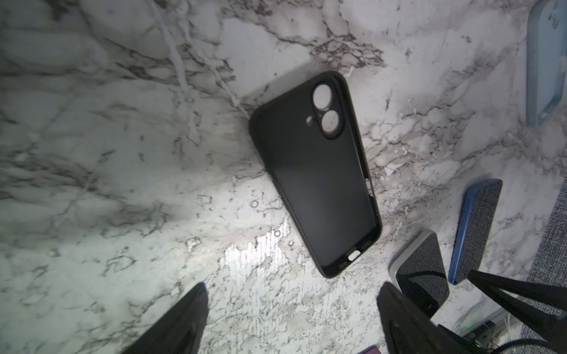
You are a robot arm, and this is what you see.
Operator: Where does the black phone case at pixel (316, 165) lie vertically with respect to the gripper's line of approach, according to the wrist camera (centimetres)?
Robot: Up 2.9 cm.
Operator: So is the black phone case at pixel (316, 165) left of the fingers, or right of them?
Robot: Right.
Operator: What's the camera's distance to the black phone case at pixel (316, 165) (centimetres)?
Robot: 15.5 cm.
